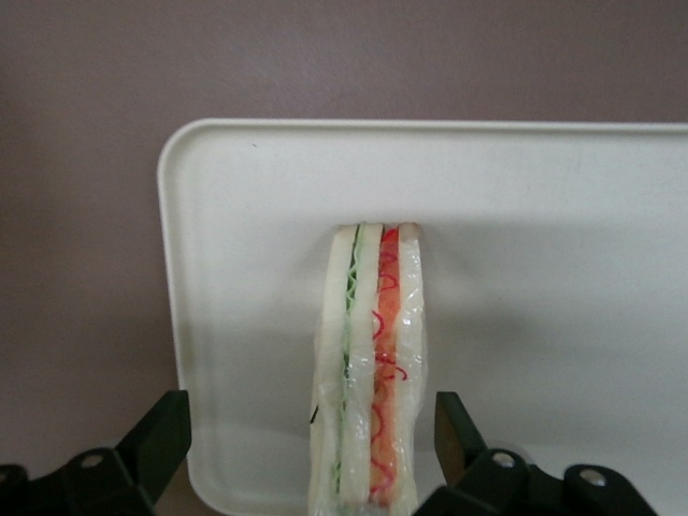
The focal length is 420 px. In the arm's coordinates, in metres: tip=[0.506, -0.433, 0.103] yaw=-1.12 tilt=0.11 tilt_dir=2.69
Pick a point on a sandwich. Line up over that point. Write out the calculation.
Sandwich: at (371, 367)
Going straight down, the gripper lands at: (322, 373)
Offset right in the image ≈ 0.021 m
Offset up in the image ≈ 0.003 m
Image right, in the arm's axes = (cos(yaw), sin(yaw)) = (cos(-1.12), sin(-1.12)) = (0.436, -0.900)
Image up, in the arm's axes = (-sin(yaw), cos(yaw)) = (0.900, 0.436)
Move = offset right * image right + offset up * image up = 0.021 * (0.436, -0.900) + 0.003 * (0.900, 0.436) = (0.012, -0.018) m
Target = tip + move = (0.506, -0.433) + (0.012, -0.018) = (0.518, -0.451) m
Distance to move = sqrt(0.012^2 + (-0.018)^2) = 0.022 m
Lined up to begin with (within 0.02 m)? 0.022 >= 0.02, so no
